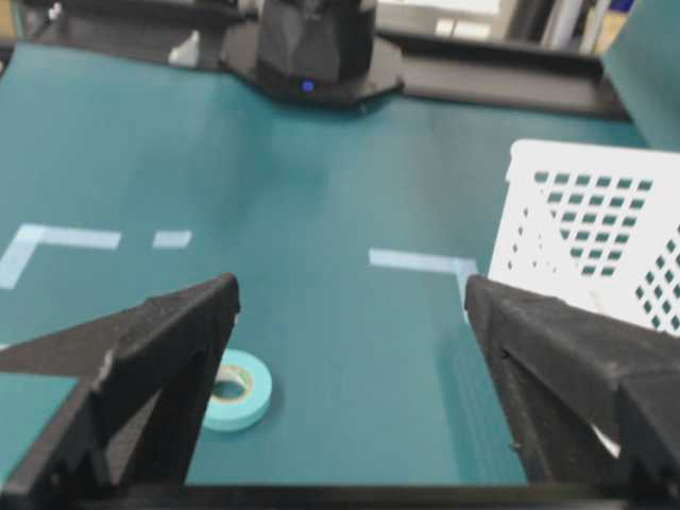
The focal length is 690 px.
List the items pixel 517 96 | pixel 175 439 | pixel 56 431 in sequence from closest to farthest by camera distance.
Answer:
pixel 56 431 → pixel 175 439 → pixel 517 96

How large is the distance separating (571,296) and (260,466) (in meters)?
0.196

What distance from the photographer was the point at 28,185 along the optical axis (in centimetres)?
56.1

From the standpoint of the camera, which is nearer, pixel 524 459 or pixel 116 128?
pixel 524 459

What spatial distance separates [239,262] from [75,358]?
42.6 centimetres

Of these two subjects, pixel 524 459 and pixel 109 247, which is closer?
pixel 524 459

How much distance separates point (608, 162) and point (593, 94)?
431 millimetres

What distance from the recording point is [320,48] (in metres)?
0.725

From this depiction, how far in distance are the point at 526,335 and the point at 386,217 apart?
47.5 centimetres

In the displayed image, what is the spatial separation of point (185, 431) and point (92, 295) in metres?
0.377

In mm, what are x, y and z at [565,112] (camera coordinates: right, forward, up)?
(267, 800, 178)

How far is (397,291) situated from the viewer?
1.703 ft

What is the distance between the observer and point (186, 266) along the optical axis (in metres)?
0.510

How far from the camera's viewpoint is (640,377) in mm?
88

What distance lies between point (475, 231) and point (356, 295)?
143 mm

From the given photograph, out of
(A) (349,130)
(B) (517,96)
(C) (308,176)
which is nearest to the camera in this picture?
(C) (308,176)

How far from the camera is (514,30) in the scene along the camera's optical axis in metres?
2.951

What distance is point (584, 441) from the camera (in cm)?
12.0

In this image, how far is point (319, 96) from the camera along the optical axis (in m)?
0.716

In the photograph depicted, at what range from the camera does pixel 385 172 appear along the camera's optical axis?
2.122 ft

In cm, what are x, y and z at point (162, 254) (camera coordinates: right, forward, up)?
(-13.0, 51.6, 0.8)

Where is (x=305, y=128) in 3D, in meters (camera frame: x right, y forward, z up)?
(-0.030, 0.691, 0.137)

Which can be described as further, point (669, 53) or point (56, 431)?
point (669, 53)
